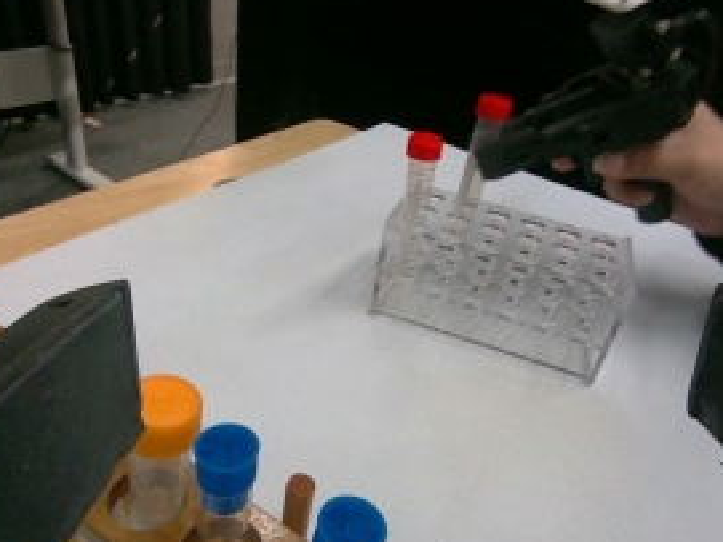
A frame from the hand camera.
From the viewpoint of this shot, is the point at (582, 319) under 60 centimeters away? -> Yep
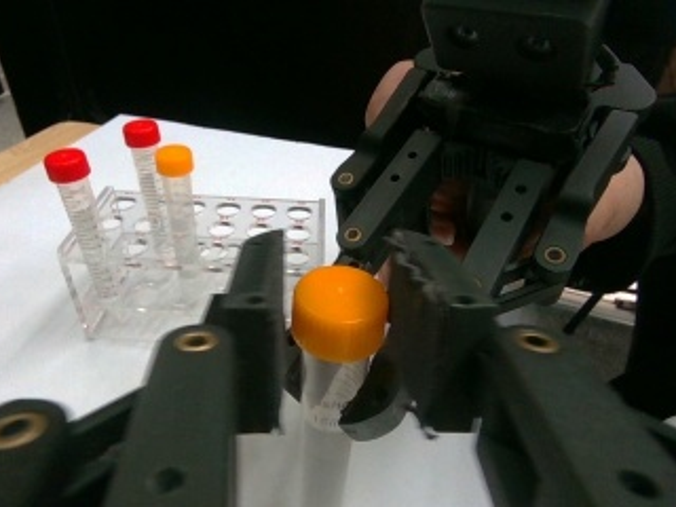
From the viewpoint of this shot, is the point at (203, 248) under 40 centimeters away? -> Yep
